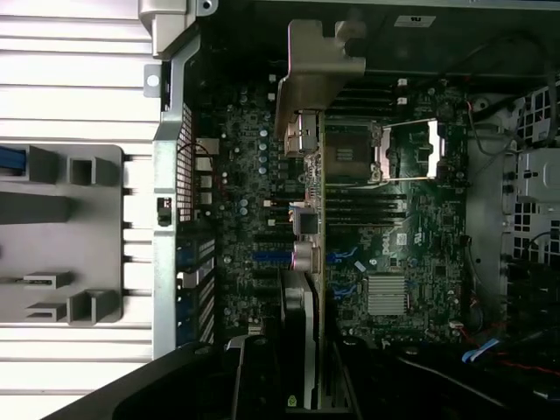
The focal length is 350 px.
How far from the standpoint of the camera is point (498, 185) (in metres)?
0.407

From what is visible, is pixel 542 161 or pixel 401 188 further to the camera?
pixel 401 188

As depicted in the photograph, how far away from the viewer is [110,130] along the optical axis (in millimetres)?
403

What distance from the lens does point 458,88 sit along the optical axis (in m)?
0.394

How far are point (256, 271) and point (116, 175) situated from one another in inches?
7.77

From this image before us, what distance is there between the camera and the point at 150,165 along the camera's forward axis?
0.404 meters

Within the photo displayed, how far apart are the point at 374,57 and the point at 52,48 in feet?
1.211

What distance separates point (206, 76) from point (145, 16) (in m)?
0.080

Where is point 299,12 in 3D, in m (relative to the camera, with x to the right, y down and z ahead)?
(0.016, -0.157, 0.267)

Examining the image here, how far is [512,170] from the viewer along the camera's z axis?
401 mm

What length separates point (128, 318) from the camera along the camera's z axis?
407 millimetres

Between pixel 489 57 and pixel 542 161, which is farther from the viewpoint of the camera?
pixel 489 57

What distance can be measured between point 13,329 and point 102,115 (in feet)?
0.900

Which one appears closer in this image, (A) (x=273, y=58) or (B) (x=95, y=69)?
(A) (x=273, y=58)

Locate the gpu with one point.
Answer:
(312, 201)

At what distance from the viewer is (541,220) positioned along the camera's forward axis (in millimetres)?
364

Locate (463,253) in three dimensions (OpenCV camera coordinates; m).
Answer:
(0.213, 0.045, 0.396)

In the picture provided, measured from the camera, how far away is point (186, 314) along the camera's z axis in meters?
0.278
